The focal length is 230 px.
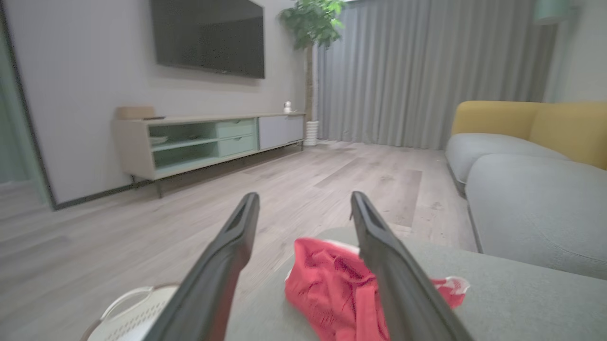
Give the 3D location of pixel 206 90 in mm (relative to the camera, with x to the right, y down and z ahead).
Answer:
(-859, -814, 2059)

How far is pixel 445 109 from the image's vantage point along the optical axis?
3.15 meters

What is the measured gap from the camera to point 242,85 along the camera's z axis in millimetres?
2404

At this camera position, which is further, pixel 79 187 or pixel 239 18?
pixel 239 18

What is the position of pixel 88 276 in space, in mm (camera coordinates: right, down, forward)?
(-800, 355, 829)

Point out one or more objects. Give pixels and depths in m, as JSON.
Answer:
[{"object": "white basket", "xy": [128, 313], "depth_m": 0.558}, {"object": "garment", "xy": [332, 289], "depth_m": 0.246}]

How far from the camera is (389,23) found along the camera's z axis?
126.33 inches

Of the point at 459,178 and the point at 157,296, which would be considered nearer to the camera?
the point at 157,296

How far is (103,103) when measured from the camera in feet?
4.71

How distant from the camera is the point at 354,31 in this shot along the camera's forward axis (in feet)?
11.31

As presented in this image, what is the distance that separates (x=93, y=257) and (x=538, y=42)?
4399 mm

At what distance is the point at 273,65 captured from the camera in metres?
2.79

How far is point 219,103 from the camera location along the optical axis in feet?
7.24

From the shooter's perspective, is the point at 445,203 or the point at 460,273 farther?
the point at 445,203

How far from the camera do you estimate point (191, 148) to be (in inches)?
76.06

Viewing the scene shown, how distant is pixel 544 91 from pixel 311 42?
2.90 meters

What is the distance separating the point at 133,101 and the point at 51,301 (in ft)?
4.39

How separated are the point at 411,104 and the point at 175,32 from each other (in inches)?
118.00
